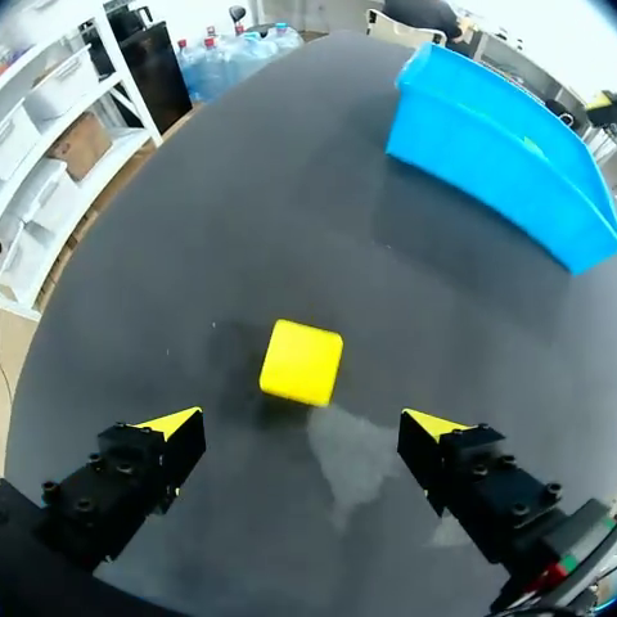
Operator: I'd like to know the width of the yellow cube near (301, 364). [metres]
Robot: 0.031 m
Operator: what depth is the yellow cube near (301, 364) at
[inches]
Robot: 4.5 in
